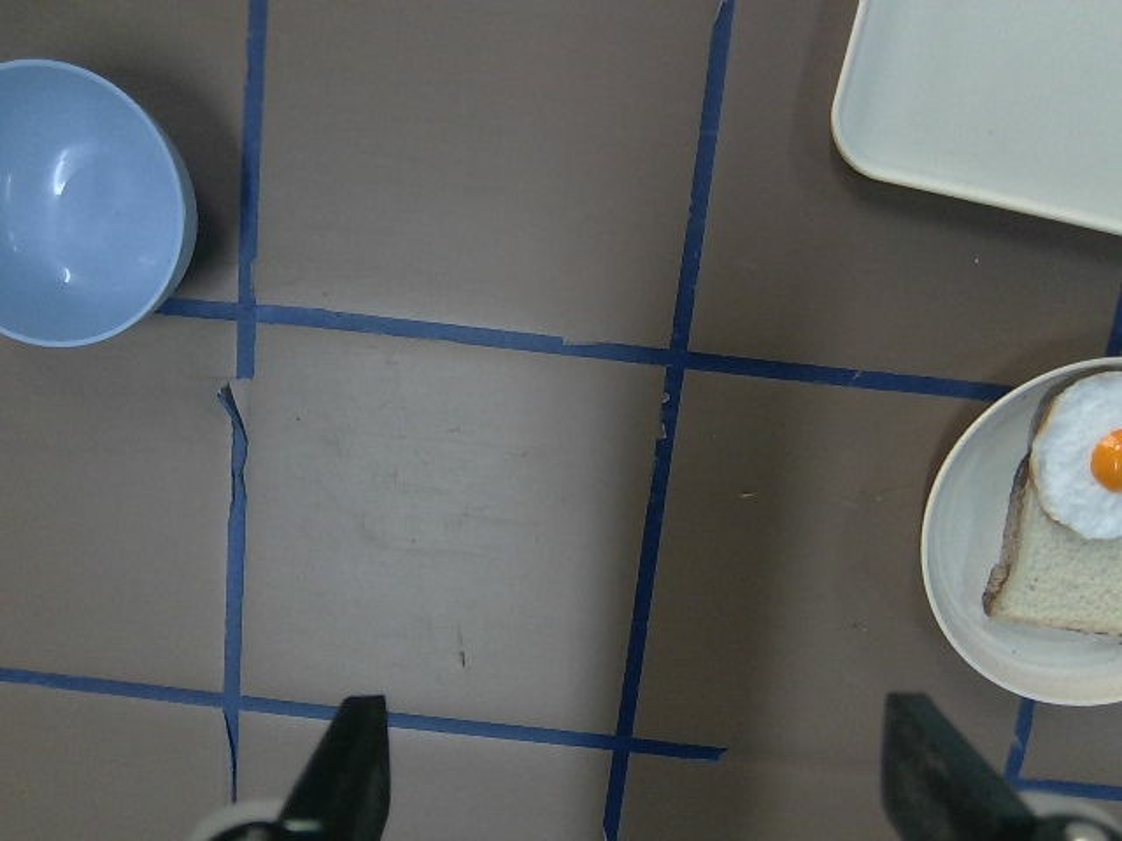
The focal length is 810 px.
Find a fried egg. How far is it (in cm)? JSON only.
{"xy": [1077, 445], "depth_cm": 43.1}
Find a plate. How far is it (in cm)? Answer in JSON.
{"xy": [1058, 666], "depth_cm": 47.4}
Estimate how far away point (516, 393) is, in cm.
45.9
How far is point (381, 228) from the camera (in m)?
0.44
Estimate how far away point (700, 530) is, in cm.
47.2
